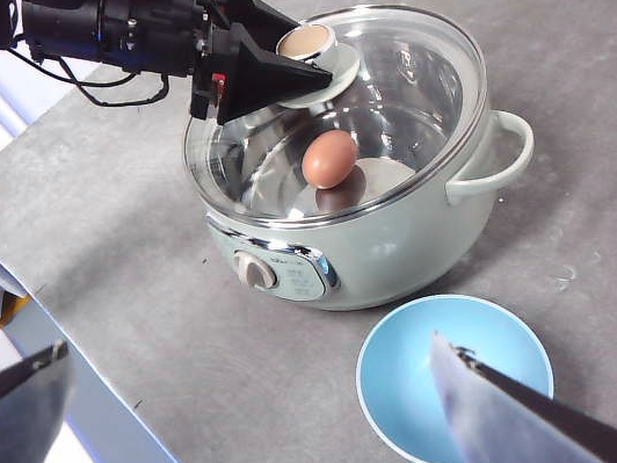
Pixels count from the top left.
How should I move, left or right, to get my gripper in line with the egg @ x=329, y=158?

Right.

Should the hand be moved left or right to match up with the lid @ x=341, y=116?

Right.

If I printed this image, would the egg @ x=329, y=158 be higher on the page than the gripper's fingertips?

Yes.

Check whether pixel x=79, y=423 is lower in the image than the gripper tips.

Yes.

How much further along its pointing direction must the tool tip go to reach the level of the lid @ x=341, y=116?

39.2 centimetres.

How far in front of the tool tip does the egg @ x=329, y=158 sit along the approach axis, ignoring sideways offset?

33.3 centimetres.

